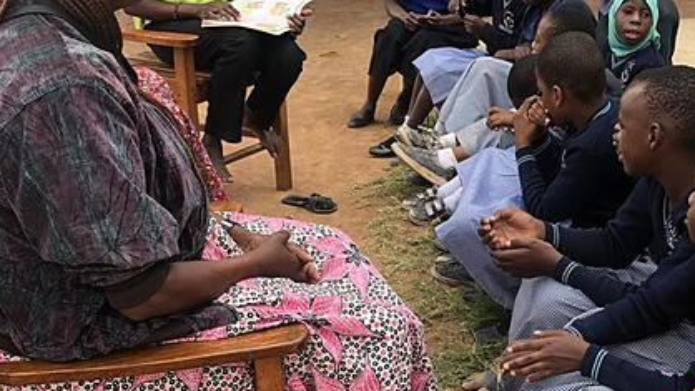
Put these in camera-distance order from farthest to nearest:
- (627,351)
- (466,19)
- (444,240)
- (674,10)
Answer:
1. (466,19)
2. (674,10)
3. (444,240)
4. (627,351)

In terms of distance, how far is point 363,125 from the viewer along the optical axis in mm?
5458

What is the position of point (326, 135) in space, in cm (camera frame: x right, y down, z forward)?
(-12, -35, 536)

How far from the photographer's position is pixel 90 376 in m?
1.83

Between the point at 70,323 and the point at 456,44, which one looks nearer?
the point at 70,323

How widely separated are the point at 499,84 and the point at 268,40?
3.64 feet

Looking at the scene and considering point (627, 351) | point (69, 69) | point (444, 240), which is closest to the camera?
point (69, 69)

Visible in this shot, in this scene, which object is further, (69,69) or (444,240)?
(444,240)

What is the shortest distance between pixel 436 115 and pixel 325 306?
332cm

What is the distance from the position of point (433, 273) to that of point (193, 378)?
185cm

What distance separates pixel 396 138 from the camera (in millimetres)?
4941

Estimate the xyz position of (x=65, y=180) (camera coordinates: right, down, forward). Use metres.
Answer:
(-0.48, -0.03, 1.62)

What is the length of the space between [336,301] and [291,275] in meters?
0.13

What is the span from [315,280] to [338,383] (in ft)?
0.81

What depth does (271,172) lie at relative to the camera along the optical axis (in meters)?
4.97

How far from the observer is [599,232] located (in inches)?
108

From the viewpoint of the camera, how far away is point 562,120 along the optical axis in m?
3.04

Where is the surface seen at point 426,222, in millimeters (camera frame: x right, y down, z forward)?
(360, 120, 4126)

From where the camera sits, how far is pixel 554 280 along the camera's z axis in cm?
262

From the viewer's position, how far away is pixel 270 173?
4940 millimetres

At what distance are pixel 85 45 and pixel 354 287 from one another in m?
0.85

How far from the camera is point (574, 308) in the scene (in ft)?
8.24

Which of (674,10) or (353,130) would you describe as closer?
(674,10)
